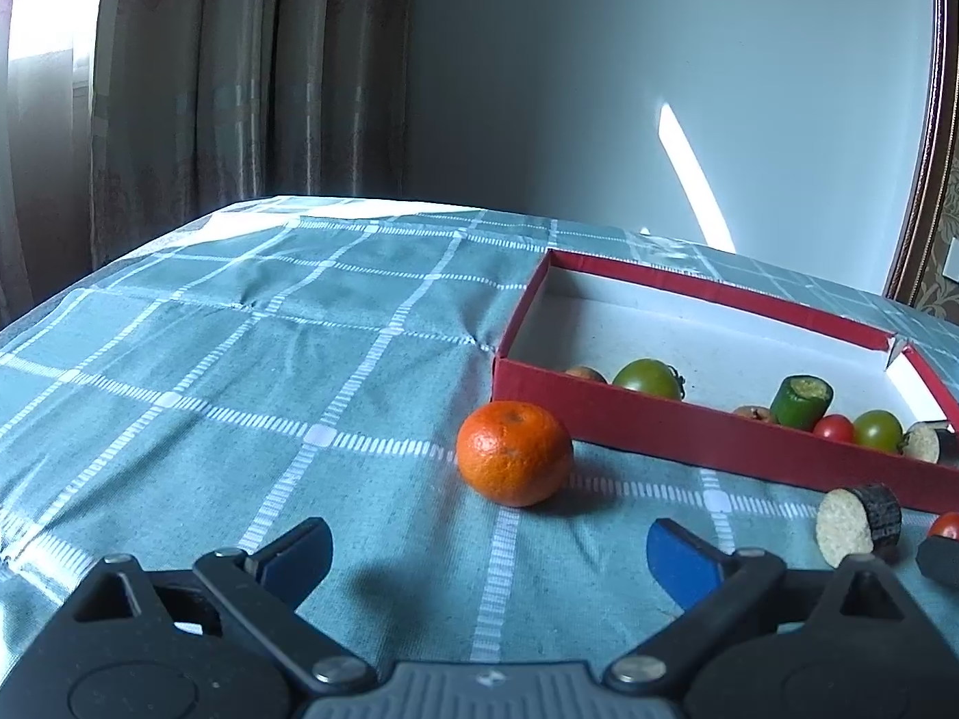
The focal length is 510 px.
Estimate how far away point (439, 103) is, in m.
1.121
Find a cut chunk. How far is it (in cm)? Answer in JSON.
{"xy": [858, 521], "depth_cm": 16.2}
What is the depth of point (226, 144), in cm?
69.6
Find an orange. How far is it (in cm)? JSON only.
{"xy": [514, 454], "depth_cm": 18.1}
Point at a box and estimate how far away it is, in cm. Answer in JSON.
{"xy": [711, 439], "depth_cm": 21.4}
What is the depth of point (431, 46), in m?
1.046
